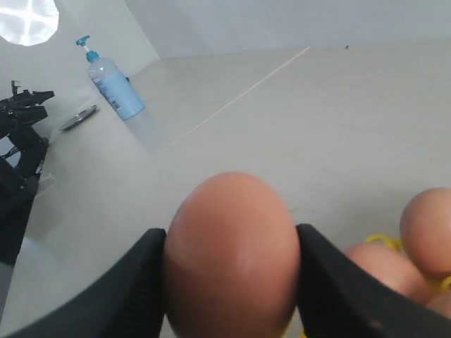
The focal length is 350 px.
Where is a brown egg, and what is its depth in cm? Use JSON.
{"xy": [231, 256], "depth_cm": 8.7}
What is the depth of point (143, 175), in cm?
62.2
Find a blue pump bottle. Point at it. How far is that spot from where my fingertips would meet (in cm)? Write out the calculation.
Where the fingertips would meet: pixel (228, 252), depth ≈ 12.0 cm
Blue pump bottle: pixel (113, 89), depth ≈ 105.2 cm
Forward = object depth - fingertip depth = 105.2 - 12.0 = 93.2 cm
Right of the fingertips ≈ -33.7 cm
Down from the fingertips ≈ -23.4 cm
Straight-line distance = √(forward² + right² + down²) = √(93.2² + (-33.7)² + (-23.4)²) = 101.8 cm
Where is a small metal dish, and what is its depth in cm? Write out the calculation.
Location: (78, 118)
Opposite edges: (60, 130), (97, 106)
Size in the image = √((97 - 60)² + (130 - 106)²) = 44 px
Actual size ≈ 19.2 cm
Depth = focal length × actual size / size in the image = 350 × 19.2 / 44 = 152.7 cm
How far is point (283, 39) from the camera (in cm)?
80.9
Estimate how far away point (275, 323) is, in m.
0.088
